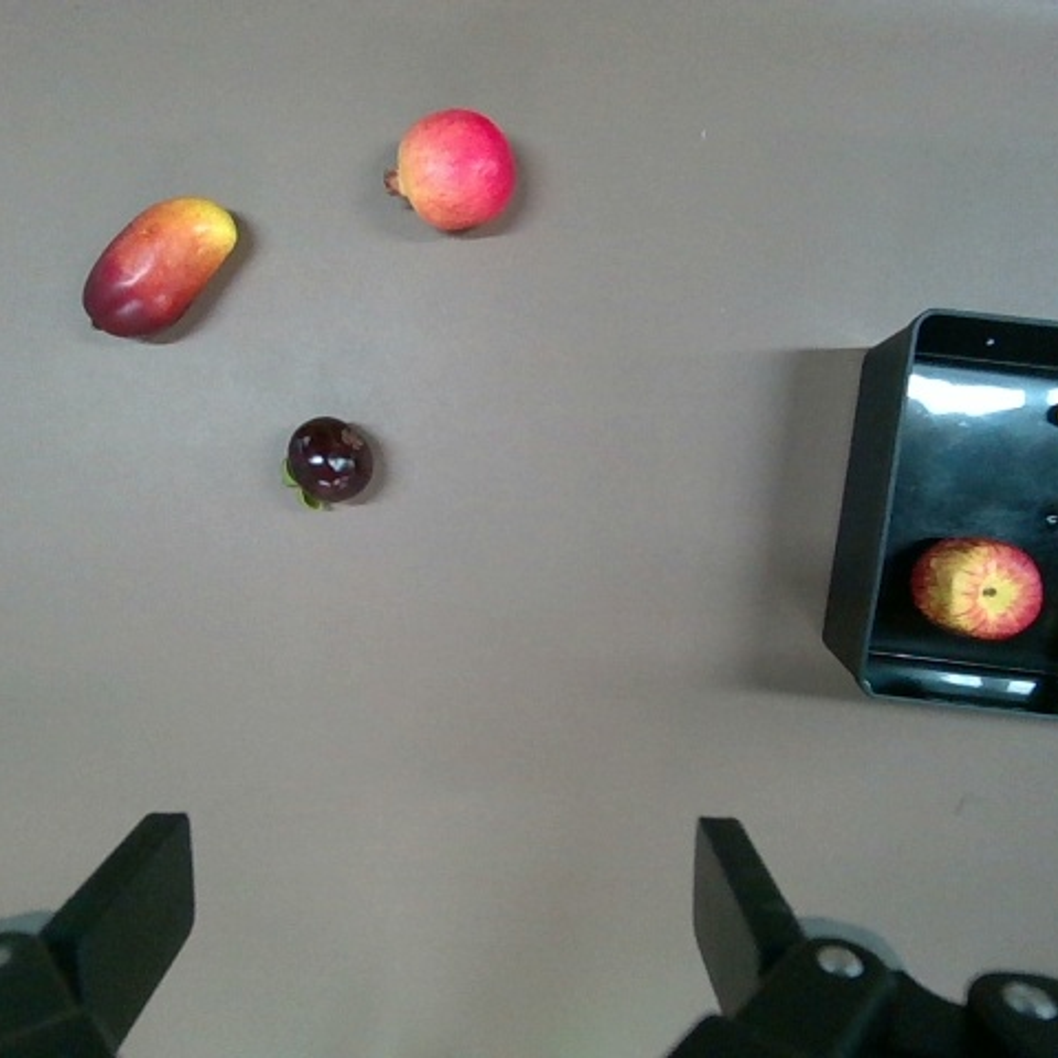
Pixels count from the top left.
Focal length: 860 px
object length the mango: 11.7 cm
